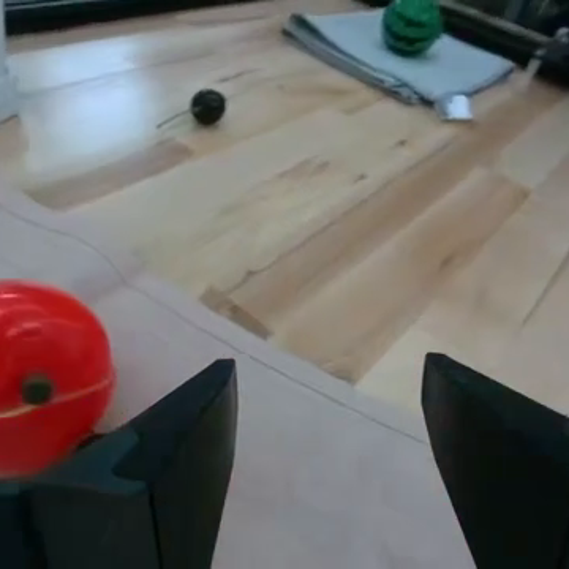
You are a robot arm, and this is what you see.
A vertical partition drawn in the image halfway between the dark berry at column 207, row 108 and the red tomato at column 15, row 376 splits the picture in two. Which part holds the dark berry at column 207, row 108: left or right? Right
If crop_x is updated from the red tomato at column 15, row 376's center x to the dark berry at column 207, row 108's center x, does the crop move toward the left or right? Right
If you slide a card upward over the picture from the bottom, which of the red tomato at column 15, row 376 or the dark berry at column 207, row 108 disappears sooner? The red tomato
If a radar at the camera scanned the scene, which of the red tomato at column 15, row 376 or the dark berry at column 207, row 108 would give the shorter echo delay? The red tomato
